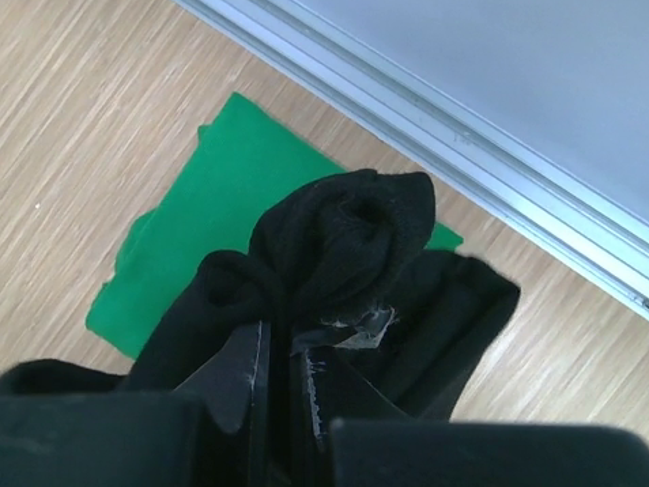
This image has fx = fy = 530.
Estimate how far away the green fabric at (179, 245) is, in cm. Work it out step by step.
Actual size ≈ 17.9 cm
Endpoints: (96, 332), (289, 131)
Size in pixels = √((289 − 96)² + (332 − 131)²) = 279 px
Depth = focal length × actual size / size in pixels = 530 × 17.9 / 279 = 34.0 cm
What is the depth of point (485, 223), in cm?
33.7
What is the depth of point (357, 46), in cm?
40.3
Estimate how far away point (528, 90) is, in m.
0.319
